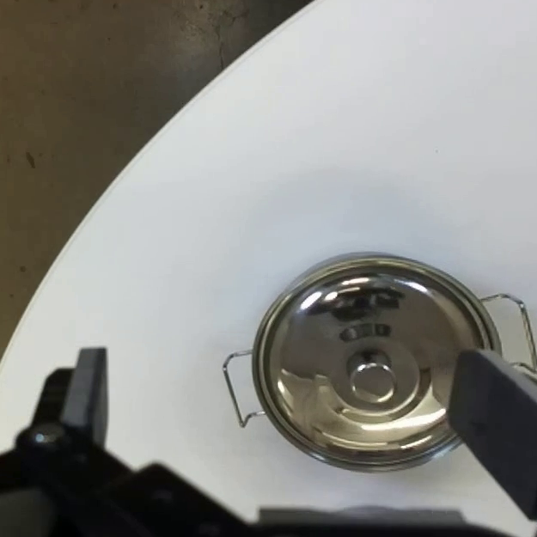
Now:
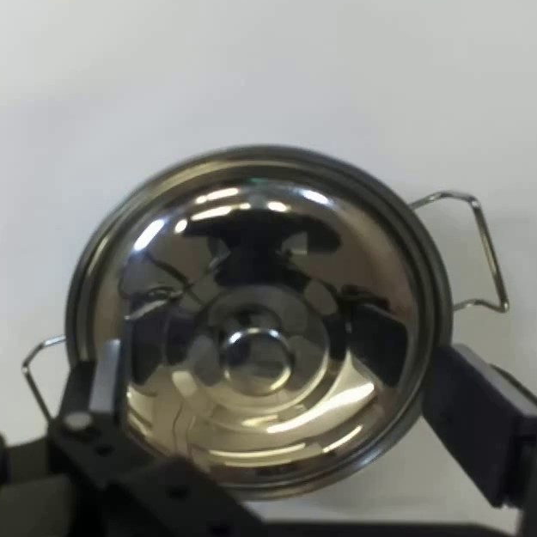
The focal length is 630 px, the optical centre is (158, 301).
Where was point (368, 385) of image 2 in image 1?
[441, 410]
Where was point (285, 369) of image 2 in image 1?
[390, 391]
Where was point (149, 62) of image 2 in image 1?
[322, 187]
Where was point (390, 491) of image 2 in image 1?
[452, 487]
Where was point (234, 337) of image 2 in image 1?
[360, 366]
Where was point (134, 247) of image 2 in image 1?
[302, 305]
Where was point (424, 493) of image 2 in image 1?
[477, 492]
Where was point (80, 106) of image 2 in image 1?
[273, 209]
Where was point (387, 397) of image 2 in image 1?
[453, 417]
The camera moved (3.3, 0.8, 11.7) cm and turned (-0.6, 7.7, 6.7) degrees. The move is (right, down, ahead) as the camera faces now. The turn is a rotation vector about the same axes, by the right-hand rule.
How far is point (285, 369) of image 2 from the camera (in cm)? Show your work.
Same point in image 1: (390, 391)
Lens distortion: small
Corrected for the turn = (390, 391) rotated by (0.6, -7.7, -6.7) degrees = (306, 359)
Shift in x = 306 - 285 = 21 px
Pixels from centre = 306 - 158 = 148 px
Depth = (focal length * move right - pixels from centre * move ahead) / shift = (630 * 3.3 - 148 * 11.7) / 21 = (2079 - 1731.6) / 21 = 347.4 / 21 = 16.5 cm
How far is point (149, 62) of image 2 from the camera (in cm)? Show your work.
Same point in image 1: (322, 187)
Lens distortion: small
Corrected for the turn = (322, 187) rotated by (0.6, -7.7, -6.7) degrees = (220, 170)
Shift in y = 170 - 62 = 108 px
Pixels from centre = 170 - 301 = -131 px
Depth = (focal length * move down - pixels from centre * move ahead) / shift = (630 * 0.8 - (-131) * 11.7) / 108 = (504 - (-1532.7)) / 108 = 2036.7 / 108 = 18.9 cm
